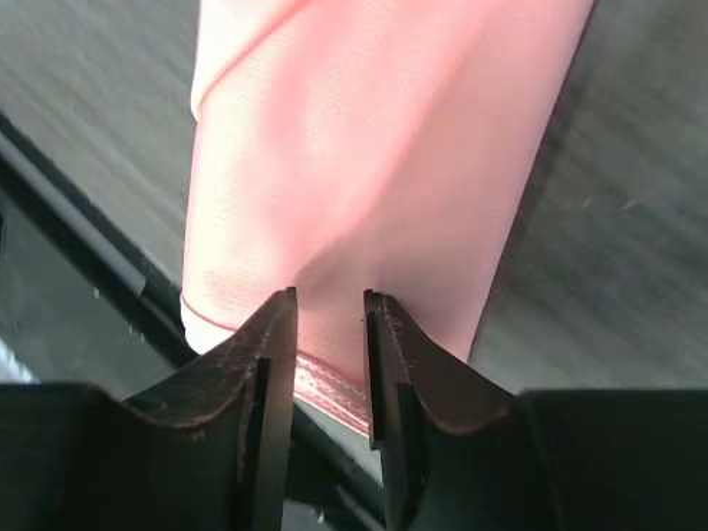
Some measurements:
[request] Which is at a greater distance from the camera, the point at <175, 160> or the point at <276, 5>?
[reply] point at <175, 160>
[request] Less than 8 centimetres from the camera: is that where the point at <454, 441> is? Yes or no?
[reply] yes
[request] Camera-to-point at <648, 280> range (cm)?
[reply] 11.8
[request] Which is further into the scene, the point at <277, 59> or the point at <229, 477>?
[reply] point at <277, 59>
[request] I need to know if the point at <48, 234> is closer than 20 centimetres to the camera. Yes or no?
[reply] no
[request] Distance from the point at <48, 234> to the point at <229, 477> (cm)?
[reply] 21.3
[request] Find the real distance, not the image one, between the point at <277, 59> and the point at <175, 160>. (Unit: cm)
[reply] 6.4
